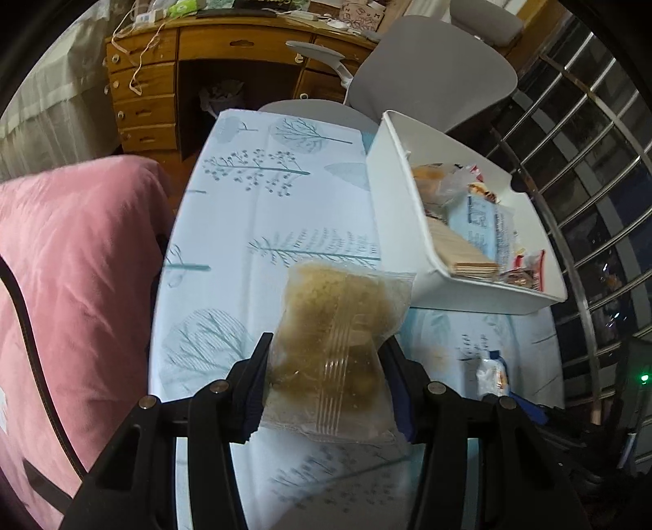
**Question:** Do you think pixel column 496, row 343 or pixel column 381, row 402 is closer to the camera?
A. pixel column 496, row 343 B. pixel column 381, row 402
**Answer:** B

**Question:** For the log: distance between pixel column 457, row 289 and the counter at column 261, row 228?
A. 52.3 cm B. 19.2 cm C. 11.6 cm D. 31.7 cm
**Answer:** B

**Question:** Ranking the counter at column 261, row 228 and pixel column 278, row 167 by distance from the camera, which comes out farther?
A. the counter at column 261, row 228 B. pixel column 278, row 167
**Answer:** B

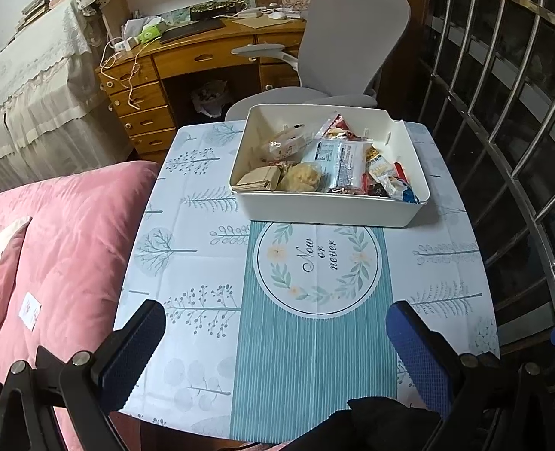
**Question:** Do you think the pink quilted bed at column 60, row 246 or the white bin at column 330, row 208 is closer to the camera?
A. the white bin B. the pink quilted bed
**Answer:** A

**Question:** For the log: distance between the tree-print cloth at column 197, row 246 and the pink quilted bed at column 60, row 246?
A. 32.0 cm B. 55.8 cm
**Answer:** B

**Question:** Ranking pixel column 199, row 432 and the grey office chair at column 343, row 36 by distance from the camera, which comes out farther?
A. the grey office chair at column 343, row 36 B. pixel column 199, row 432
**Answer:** A

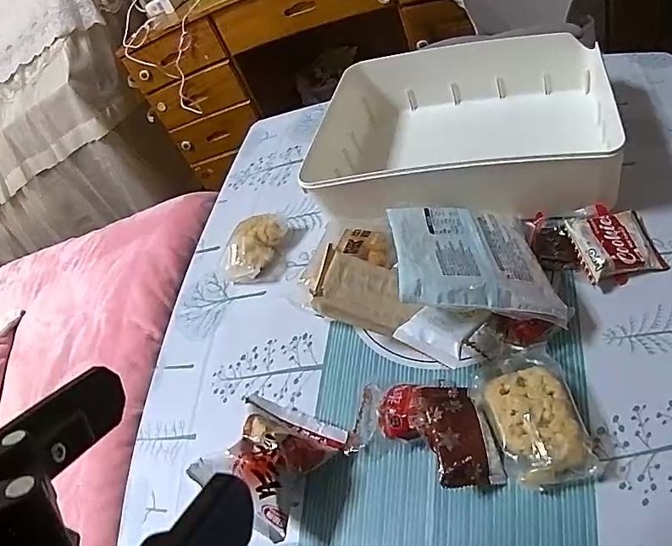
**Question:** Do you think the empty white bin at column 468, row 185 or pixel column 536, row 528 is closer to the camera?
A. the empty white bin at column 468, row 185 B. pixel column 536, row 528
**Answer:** B

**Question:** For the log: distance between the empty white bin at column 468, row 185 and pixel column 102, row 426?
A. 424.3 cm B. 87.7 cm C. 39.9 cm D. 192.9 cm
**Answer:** C

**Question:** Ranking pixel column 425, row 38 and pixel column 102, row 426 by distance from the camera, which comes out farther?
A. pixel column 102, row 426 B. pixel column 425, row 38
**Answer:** B

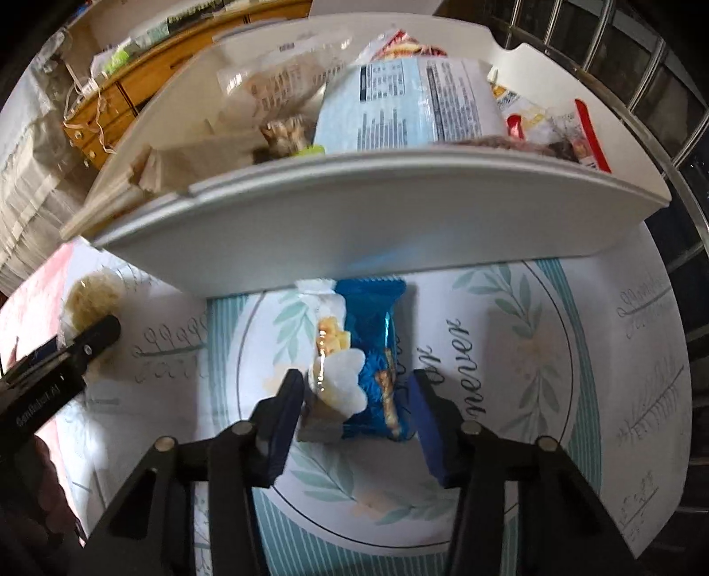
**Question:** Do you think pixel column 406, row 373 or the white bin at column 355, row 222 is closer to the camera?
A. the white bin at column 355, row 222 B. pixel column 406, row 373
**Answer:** A

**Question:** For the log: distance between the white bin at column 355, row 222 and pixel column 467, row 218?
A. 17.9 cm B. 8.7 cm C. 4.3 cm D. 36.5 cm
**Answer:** C

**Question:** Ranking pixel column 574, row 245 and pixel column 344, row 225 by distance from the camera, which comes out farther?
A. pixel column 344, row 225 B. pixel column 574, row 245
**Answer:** B

